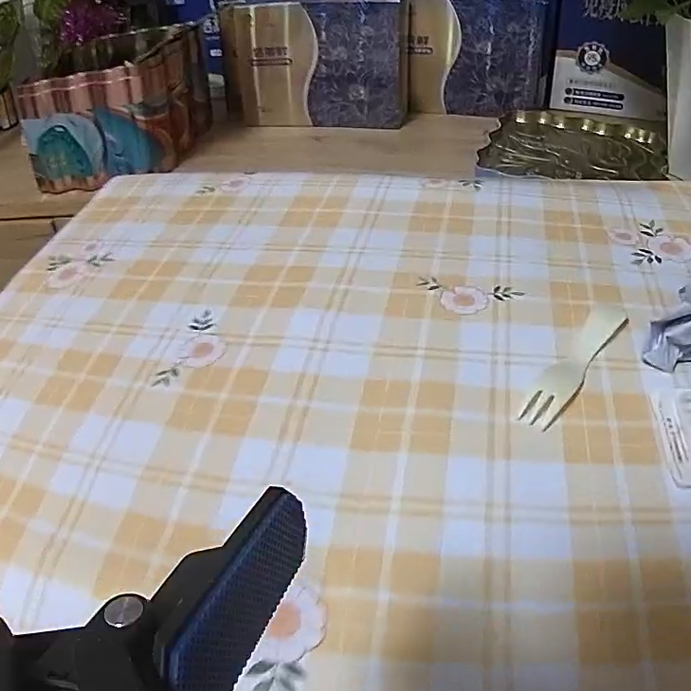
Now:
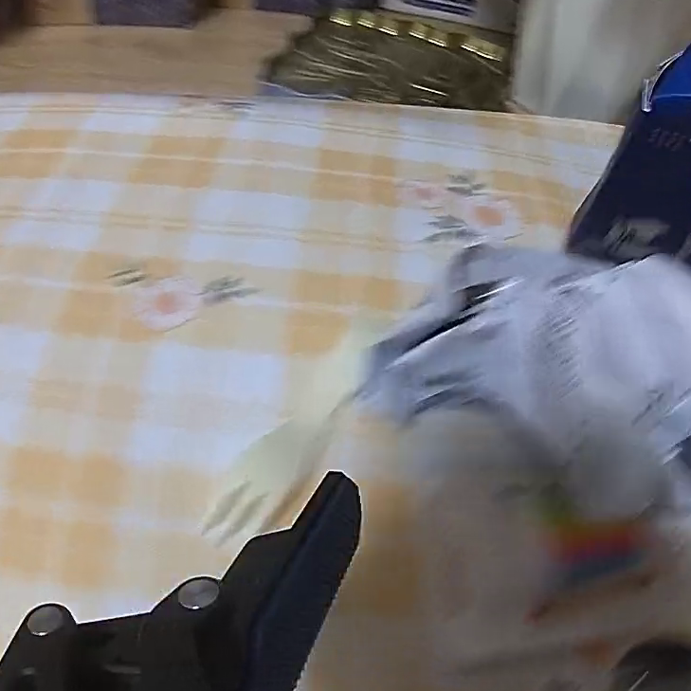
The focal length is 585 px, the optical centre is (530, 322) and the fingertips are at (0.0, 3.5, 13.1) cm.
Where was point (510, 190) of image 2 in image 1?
[682, 231]
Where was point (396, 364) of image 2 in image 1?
[664, 336]
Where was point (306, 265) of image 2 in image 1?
[553, 278]
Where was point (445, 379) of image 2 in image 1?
out of view
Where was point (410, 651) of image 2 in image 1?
[653, 482]
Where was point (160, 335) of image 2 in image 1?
[463, 317]
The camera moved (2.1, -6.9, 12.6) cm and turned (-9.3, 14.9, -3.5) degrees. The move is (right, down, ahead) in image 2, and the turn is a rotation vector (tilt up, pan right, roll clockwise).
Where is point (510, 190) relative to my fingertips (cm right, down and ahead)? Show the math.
Match in image 1: (682, 231)
Lens distortion: small
Without the rotation = (682, 231) rotated by (9.3, -14.9, 3.5) degrees = (537, 140)
Disparity in y = 140 - 190 = -50 px
Pixels from centre = 140 - 322 = -182 px
Depth = (focal length * move down - pixels from centre * move ahead) / disparity = (585 * (-6.9) - (-182) * 12.6) / (-50) = (-4036.5 - (-2293.2)) / (-50) = -1743.3 / (-50) = 34.9 cm
Right of the camera ≈ -1.2 cm
Down from the camera ≈ -8.1 cm
Offset = (right, down, depth) - fingertips = (-1.2, -8.1, 34.9) - (0.0, 3.5, 13.1) = (-1.2, -11.6, 21.8) cm
Would closing now pinch that exact spot? no
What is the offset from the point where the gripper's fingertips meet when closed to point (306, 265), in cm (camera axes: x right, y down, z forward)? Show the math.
Match in image 1: (553, 278)
Lens distortion: too large to triangulate
Depth ≈ 25.2 cm
Right of the camera ≈ -10.2 cm
Down from the camera ≈ -2.6 cm
Offset = (right, down, depth) - fingertips = (-10.2, -2.6, 25.2) - (0.0, 3.5, 13.1) = (-10.2, -6.1, 12.1) cm
Would closing now pinch that exact spot? no
